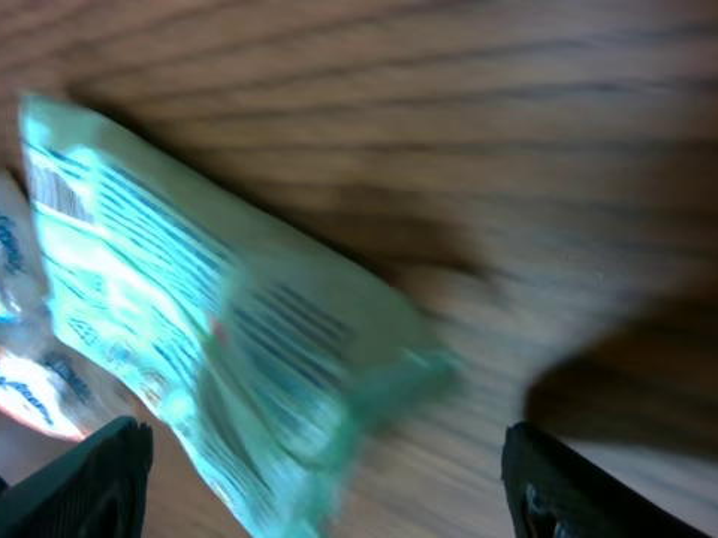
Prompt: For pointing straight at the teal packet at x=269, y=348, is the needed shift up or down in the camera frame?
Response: up

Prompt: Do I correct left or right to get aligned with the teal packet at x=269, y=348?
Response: left

